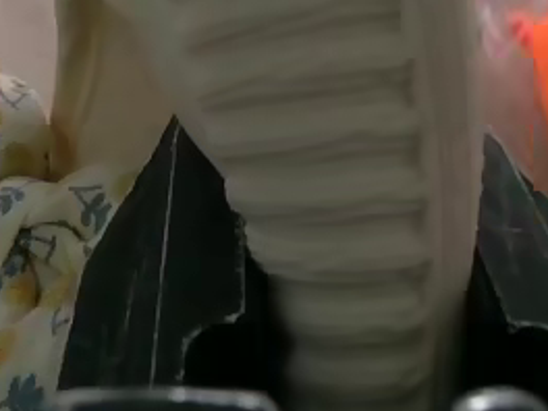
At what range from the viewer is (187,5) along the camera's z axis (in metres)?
0.062

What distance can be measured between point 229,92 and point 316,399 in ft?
0.081

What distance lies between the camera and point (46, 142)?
0.138 metres

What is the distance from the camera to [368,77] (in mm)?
59

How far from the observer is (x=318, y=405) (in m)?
0.066

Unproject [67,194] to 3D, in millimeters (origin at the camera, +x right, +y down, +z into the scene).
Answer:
(-29, -2, 117)

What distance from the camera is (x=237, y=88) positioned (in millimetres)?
62

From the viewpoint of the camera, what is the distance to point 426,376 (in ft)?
0.213

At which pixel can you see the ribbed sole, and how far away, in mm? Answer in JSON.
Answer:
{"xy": [289, 9], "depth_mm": 58}

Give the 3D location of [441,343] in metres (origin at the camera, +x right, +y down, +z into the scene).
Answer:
(0.013, 0.010, 0.065)

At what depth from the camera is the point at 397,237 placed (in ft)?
0.202

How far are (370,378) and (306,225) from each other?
13 millimetres

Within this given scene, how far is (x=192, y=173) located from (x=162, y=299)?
15mm

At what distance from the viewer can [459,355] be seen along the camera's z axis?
67 millimetres
